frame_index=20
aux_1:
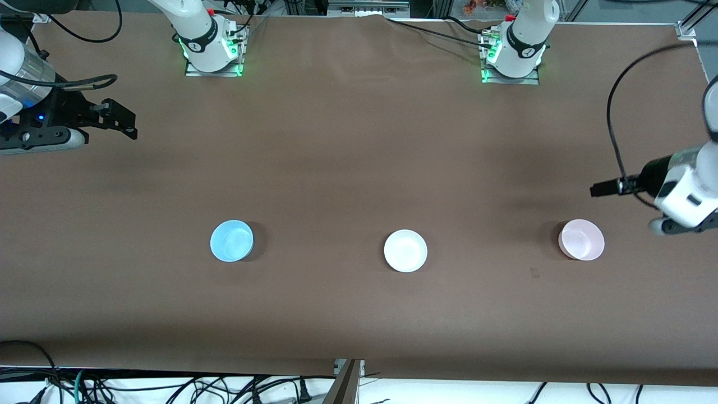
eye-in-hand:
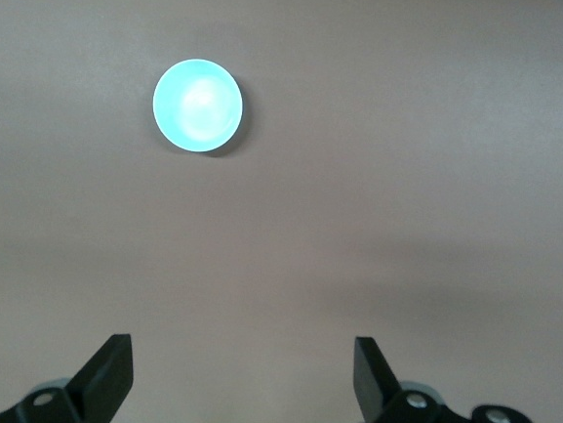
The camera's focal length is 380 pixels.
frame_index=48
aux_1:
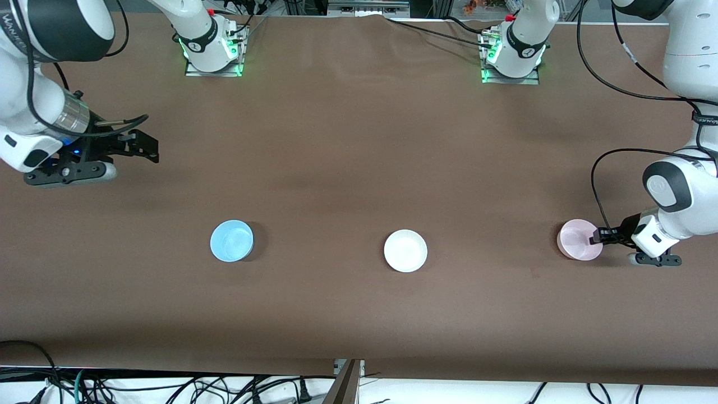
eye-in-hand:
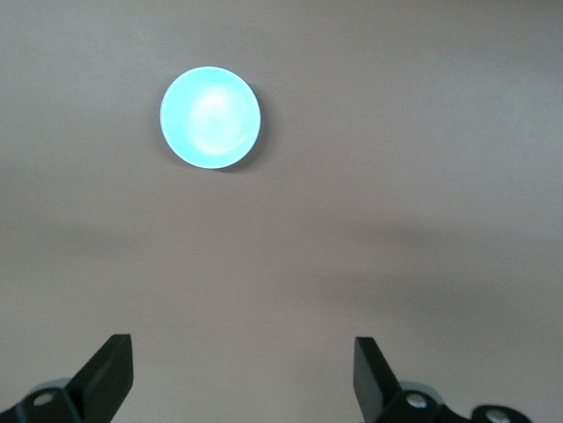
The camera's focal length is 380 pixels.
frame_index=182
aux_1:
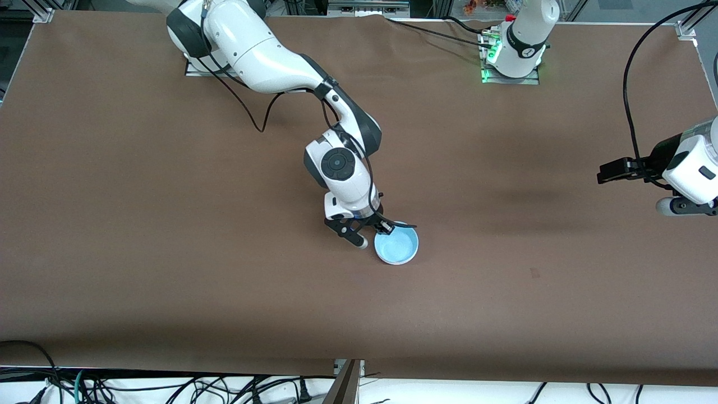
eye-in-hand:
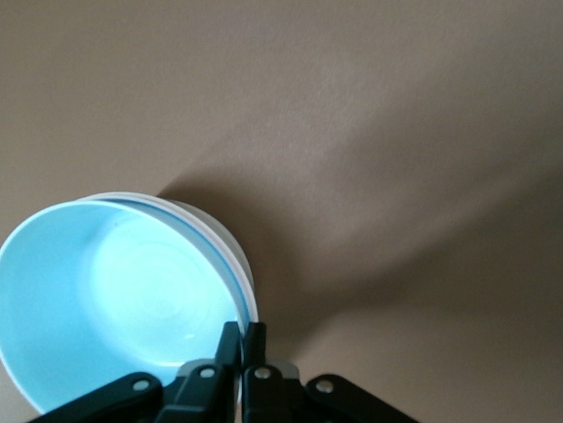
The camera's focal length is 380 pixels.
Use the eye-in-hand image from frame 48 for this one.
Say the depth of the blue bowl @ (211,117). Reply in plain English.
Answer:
The depth of the blue bowl @ (211,117) is 48.6 centimeters.
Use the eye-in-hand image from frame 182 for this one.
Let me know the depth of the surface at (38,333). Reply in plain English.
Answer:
Looking through the camera, the surface at (38,333) is about 17.7 centimeters away.
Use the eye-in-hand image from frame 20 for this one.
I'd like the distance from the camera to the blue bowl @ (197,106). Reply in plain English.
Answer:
The distance between the lens and the blue bowl @ (197,106) is 53.4 centimeters.
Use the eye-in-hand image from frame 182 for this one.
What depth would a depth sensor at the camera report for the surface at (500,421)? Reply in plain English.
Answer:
From the lens, the surface at (500,421) is about 18.3 centimeters away.
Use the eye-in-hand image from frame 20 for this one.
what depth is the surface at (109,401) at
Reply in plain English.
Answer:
The surface at (109,401) lies at roughly 12.8 centimeters from the camera.
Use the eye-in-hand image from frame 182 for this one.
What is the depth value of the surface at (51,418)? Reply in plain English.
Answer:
Looking through the camera, the surface at (51,418) is about 9.6 centimeters away.
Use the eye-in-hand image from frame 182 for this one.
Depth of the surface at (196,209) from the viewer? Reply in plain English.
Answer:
Seen from the camera, the surface at (196,209) lies at a depth of 20.5 centimeters.
